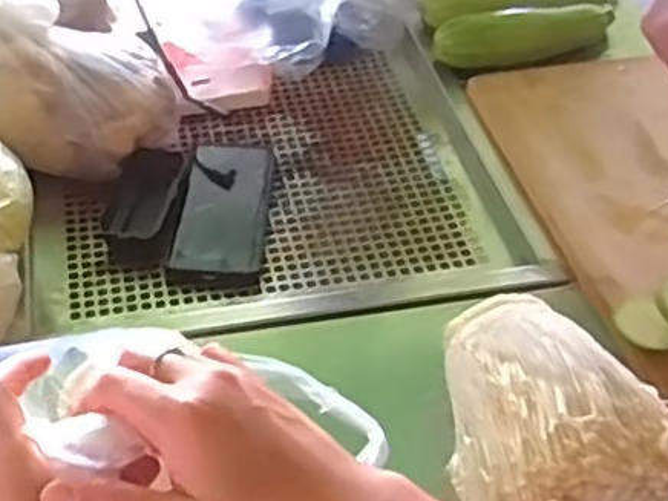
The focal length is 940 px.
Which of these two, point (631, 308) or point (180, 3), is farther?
point (180, 3)

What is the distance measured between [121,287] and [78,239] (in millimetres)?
69

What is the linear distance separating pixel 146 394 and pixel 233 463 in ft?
0.148

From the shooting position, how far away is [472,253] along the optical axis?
0.789 meters

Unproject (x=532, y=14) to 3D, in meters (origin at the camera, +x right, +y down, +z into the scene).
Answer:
(0.192, -0.231, 0.942)

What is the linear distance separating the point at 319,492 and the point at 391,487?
0.108ft

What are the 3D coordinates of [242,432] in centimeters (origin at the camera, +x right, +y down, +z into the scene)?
(-3.6, 7.1, 36.7)

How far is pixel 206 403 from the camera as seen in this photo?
1.207ft

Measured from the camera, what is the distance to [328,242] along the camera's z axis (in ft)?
2.615

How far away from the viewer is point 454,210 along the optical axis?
0.824 metres

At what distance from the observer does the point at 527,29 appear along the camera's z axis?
37.12 inches

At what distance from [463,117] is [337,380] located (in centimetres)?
32.4

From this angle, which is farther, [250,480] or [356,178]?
[356,178]

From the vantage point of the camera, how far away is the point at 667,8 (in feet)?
2.317

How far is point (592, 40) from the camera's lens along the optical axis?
0.967m

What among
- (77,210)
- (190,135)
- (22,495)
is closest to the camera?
(22,495)

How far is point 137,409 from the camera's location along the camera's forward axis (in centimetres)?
37.3

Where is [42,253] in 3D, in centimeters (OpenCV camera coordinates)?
(-24.5, 0.3, 76.9)

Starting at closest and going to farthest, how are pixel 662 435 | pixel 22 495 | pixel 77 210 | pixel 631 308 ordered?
pixel 22 495, pixel 662 435, pixel 631 308, pixel 77 210

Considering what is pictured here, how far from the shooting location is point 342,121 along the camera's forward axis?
35.96 inches

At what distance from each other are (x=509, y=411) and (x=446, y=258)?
23.7 centimetres

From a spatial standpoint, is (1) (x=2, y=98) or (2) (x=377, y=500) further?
(1) (x=2, y=98)

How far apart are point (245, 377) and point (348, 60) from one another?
633 mm
